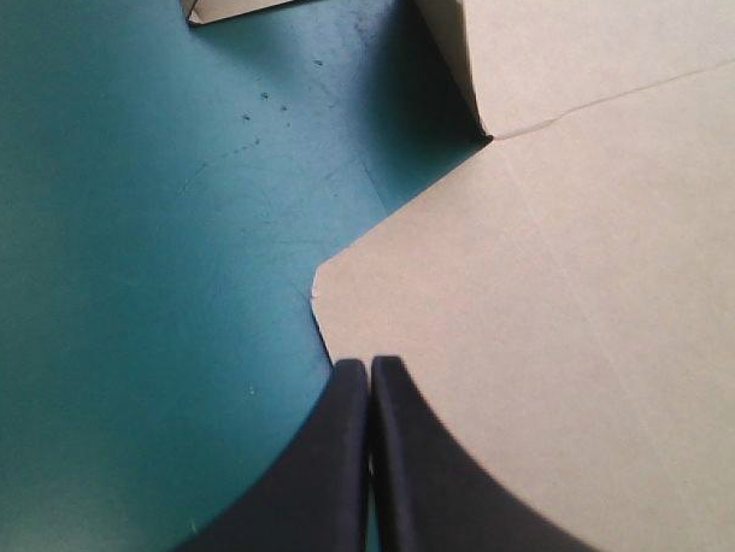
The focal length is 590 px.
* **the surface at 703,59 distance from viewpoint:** 287 millimetres.
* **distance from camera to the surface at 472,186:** 255 millimetres.
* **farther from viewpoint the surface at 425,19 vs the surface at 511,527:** The surface at 425,19.
